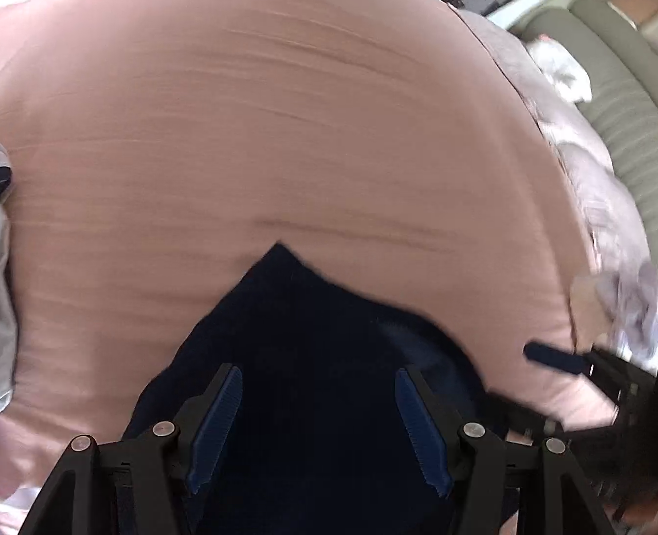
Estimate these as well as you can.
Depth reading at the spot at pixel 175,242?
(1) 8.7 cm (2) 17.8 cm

2

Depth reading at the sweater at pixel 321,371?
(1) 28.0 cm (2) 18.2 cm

2

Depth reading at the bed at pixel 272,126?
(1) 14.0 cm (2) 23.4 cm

2

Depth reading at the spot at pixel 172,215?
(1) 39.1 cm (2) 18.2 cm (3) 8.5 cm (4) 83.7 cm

2

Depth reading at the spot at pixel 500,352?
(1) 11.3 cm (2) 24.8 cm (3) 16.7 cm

2

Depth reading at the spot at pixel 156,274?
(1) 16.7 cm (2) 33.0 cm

1

